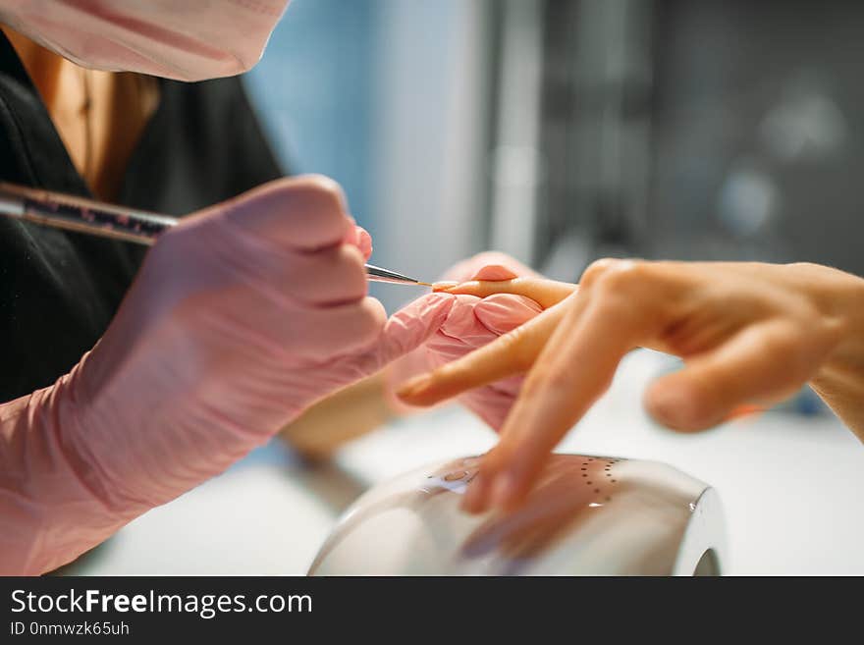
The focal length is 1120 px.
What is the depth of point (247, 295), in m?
0.444
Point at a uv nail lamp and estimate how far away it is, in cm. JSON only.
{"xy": [536, 531], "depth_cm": 46.7}
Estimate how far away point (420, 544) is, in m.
0.473
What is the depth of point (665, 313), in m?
0.453
